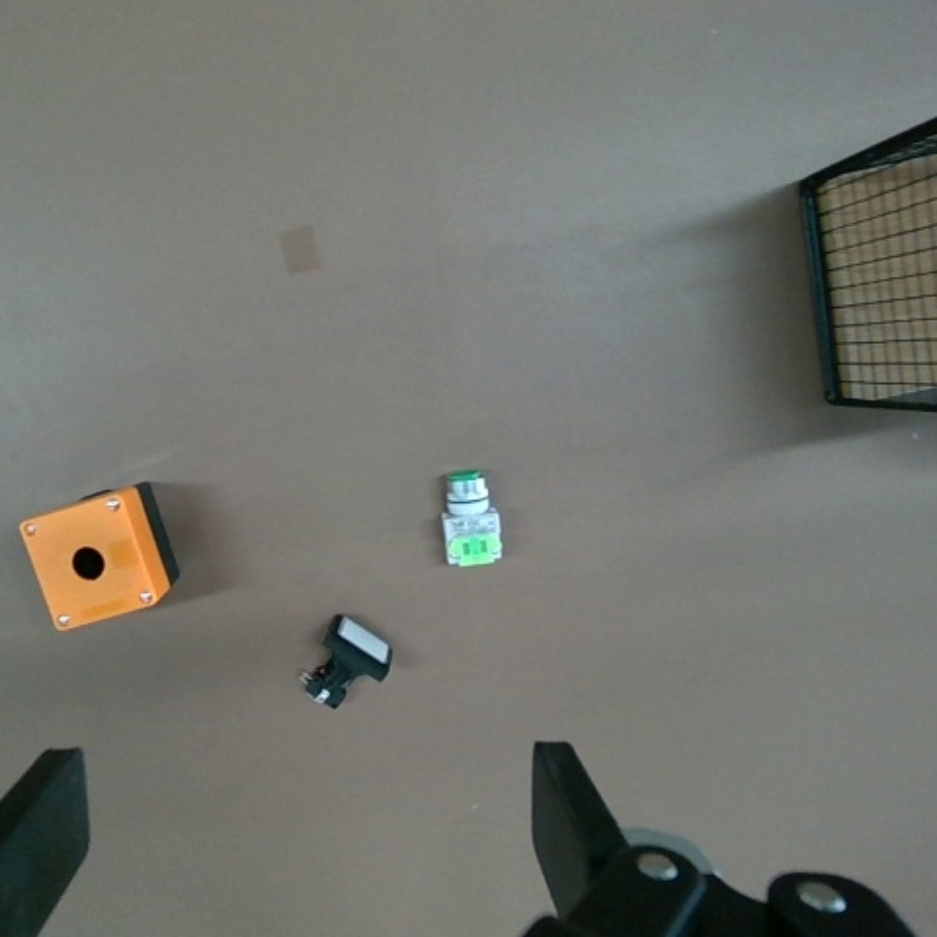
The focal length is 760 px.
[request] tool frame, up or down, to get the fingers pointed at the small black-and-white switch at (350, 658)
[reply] To aim directly at the small black-and-white switch at (350, 658), the end effector must shift, in its own frame, down.
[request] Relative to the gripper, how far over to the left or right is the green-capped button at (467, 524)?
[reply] Measured left/right from the fingertips, the green-capped button at (467, 524) sits 8 centimetres right.
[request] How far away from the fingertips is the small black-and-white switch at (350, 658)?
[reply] Distance from the claw tips to the small black-and-white switch at (350, 658) is estimated at 37 centimetres.
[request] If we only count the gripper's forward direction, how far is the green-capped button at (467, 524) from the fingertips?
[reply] Ignoring sideways offset, the green-capped button at (467, 524) is ahead of the fingertips along the approach axis by 36 centimetres.
